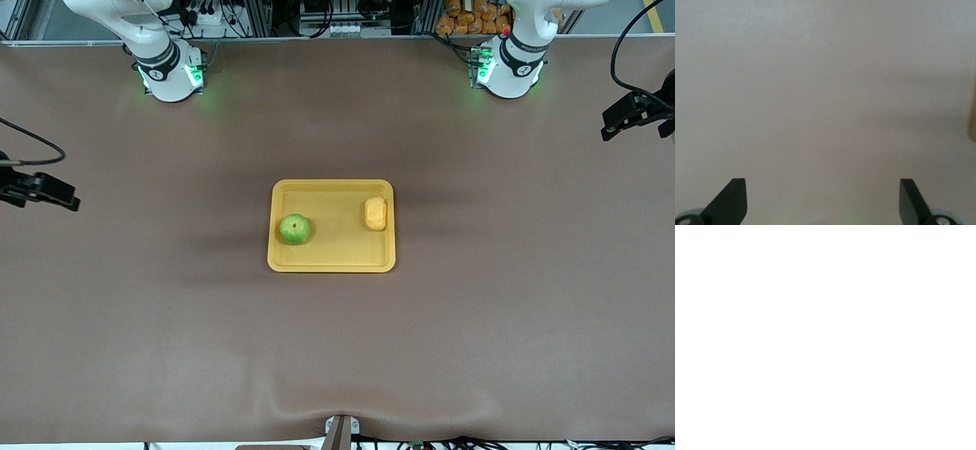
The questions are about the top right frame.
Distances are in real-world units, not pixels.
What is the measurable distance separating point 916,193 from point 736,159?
2.039 feet

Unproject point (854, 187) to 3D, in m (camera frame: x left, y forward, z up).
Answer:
(-0.074, 0.674, -0.191)

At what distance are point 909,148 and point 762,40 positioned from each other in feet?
1.423

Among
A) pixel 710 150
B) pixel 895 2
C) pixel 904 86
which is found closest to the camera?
pixel 895 2

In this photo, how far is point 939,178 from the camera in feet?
2.120

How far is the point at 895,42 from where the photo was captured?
570mm

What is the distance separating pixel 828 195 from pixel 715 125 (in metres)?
0.337

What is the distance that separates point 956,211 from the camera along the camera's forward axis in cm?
66.5

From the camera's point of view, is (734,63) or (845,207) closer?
(734,63)

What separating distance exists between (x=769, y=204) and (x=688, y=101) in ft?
1.095

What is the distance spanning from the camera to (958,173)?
63.8 centimetres

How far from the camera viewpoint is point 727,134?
66.7 centimetres

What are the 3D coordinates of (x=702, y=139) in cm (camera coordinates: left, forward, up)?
(31.1, 67.7, -6.8)

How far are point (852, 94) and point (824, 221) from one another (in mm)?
355

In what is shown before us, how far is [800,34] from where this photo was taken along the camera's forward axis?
584 millimetres

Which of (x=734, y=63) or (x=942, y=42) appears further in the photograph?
(x=734, y=63)

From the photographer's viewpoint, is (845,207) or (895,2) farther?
(845,207)

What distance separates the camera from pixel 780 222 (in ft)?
2.372

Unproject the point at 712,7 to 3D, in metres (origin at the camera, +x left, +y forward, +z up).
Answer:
(0.255, 0.586, 0.238)

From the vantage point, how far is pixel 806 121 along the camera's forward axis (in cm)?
63.8

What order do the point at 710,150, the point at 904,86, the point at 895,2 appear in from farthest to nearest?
1. the point at 710,150
2. the point at 904,86
3. the point at 895,2

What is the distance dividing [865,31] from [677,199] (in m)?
0.664

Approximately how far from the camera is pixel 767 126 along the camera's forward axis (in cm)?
65.1
